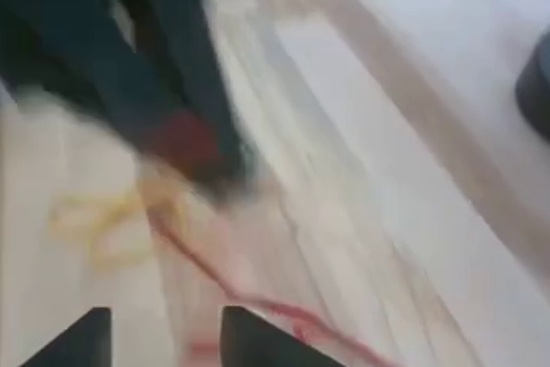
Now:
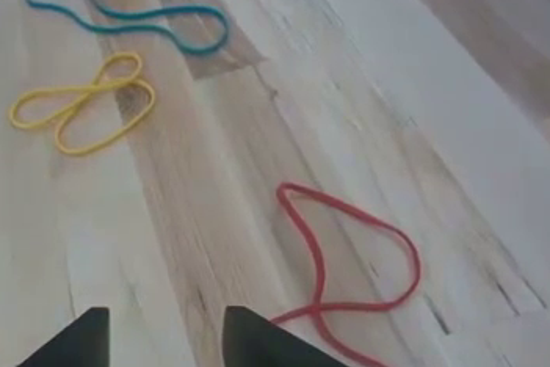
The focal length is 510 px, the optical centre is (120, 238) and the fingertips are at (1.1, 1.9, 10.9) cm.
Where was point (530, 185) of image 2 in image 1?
[533, 345]
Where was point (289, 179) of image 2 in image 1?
[303, 308]
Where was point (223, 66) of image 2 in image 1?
[250, 197]
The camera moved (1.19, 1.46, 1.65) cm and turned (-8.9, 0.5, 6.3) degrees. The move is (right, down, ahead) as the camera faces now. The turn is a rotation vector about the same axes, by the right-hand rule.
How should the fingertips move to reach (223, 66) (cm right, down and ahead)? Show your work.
In image 1: (250, 197)
Lens distortion: small
Corrected for the turn = (250, 197) rotated by (8.9, -0.5, -6.3) degrees = (239, 102)
Disparity in y = 102 - 66 = 36 px
Pixels from centre = 102 - 238 = -136 px
Depth = (focal length × move down - pixels from centre × move ahead) / disparity = (510 × 1.46 - (-136) × 1.65) / 36 = (744.6 - (-224.4)) / 36 = 969 / 36 = 26.9 cm
Right of the camera = (x - centre x) × depth / focal length = (223 - 120) × 26.9 / 510 = 5.4 cm
Down from the camera = (y - centre y) × depth / focal length = (66 - 238) × 26.9 / 510 = -9.1 cm
From the fingertips = (right, down, depth) - fingertips = (5.4, -9.1, 26.9) - (1.1, 1.9, 10.9) = (4.3, -11.0, 16.0) cm
Between the fingers? no
